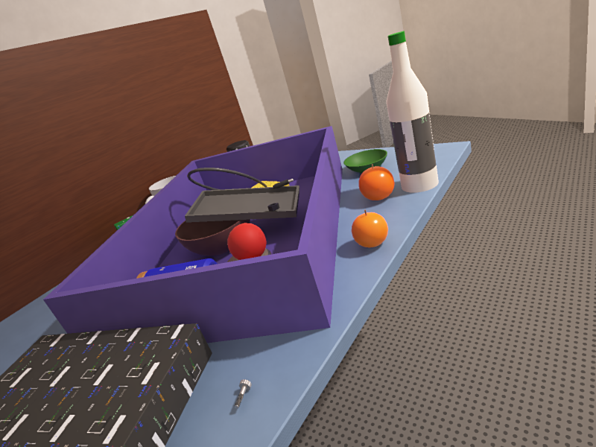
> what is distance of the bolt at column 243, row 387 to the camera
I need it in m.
0.464
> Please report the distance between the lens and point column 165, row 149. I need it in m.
1.115
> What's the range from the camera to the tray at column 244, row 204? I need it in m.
0.817
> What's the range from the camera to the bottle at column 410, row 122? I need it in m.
0.740
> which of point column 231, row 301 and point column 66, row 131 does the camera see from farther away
point column 66, row 131
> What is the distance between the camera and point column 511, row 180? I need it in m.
2.176
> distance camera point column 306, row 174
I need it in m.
1.056
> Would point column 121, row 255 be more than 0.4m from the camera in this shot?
Yes
